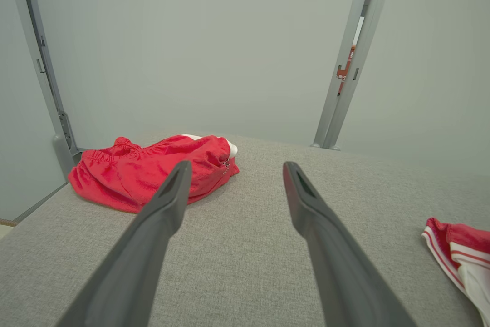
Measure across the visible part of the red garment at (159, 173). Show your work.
Actual size ≈ 24.8 cm
Opposite edges: (68, 176), (238, 171)
Size in pixels = √((238 − 68)² + (176 − 171)²) = 170 px
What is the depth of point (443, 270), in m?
0.22
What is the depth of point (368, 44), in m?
0.62
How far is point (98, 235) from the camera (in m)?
0.24
